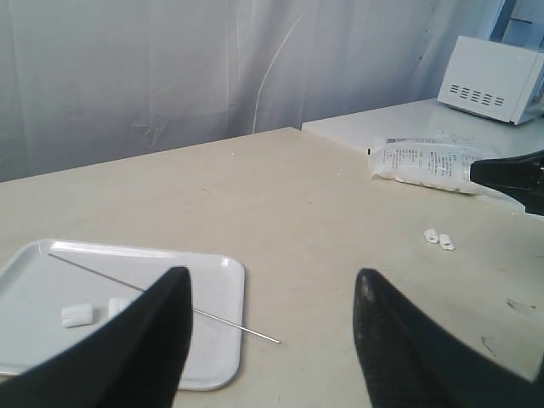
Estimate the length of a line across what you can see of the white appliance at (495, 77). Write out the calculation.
Real size ≈ 25.0 cm
Edges: (487, 118), (502, 43)
Apparent size = √((502 − 487)² + (118 − 43)²) = 76 px
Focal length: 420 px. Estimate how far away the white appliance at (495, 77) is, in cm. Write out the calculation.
Depth = focal length × real size / apparent size = 420 × 25.0 / 76 = 138.2 cm
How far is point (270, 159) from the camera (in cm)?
89.0
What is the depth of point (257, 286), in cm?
50.3
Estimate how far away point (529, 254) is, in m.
0.67
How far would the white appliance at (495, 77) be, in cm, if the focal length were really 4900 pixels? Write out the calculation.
Depth = focal length × real size / apparent size = 4900 × 25.0 / 76 = 1611.8 cm
